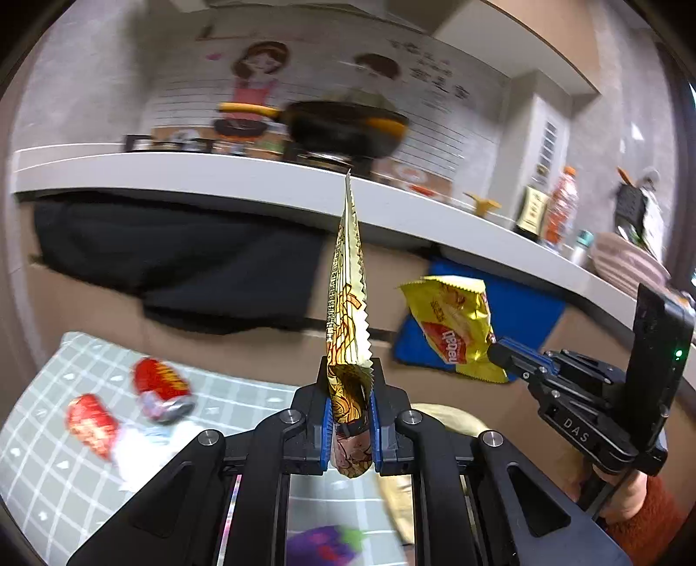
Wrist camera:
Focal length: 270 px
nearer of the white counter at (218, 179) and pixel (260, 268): The white counter at (218, 179).
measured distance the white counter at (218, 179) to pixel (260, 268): 5 inches.
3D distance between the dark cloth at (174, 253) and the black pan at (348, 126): 16 inches.
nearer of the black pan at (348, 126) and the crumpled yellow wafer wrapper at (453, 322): The crumpled yellow wafer wrapper.
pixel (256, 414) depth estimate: 14 inches.
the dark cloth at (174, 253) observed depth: 12 inches.
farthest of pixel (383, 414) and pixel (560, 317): Pixel (560, 317).
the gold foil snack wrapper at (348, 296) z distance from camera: 4 inches.
